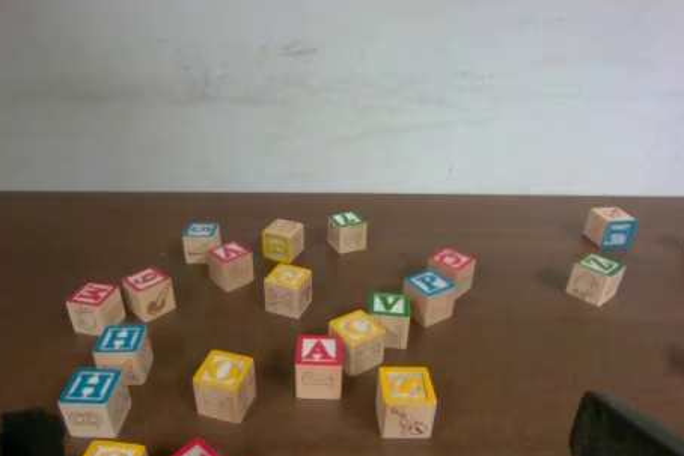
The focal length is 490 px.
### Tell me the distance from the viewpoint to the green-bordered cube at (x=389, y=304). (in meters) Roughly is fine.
Its depth is about 0.36 meters.

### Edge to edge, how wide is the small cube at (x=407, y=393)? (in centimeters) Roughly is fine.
3 centimeters or so.

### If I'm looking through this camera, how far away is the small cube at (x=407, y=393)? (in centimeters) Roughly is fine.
I'd estimate 29 centimeters.

